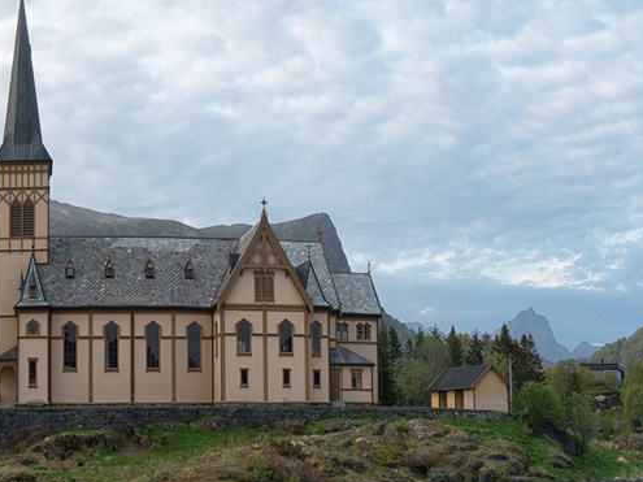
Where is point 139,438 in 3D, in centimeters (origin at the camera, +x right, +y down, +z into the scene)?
(-873, 985, 5642)

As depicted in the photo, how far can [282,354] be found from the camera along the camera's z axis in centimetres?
6567

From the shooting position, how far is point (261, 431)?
191 feet

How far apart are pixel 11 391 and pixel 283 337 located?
1624 cm

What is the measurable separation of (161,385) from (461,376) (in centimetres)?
1984

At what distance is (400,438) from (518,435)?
8873 millimetres

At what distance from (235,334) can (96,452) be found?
13.6 meters

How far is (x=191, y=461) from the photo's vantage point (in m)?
50.9

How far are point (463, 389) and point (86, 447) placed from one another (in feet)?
88.9

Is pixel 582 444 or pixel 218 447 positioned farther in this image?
pixel 582 444

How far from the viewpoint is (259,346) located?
65.4 m

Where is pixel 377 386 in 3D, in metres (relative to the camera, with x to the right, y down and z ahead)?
(3.76, 9.60, 71.31)

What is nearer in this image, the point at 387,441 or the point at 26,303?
the point at 387,441

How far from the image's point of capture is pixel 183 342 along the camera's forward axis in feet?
221

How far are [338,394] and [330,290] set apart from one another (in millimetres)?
7343

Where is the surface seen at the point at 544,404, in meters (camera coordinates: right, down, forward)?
(13.99, 10.39, 66.36)

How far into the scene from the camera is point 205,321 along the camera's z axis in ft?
222

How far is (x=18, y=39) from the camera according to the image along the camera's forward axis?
7404cm

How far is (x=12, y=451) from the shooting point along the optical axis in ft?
180

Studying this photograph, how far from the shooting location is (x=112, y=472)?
4992 centimetres

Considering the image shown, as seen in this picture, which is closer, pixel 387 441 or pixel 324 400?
pixel 387 441
